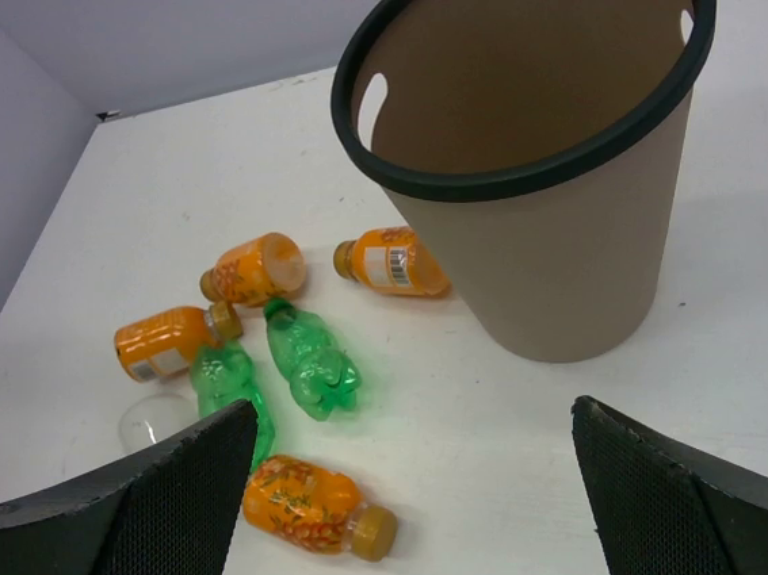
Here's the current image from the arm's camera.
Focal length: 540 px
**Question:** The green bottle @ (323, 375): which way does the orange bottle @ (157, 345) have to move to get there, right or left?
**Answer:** right

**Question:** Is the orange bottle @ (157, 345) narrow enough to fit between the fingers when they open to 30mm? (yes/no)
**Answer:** No.

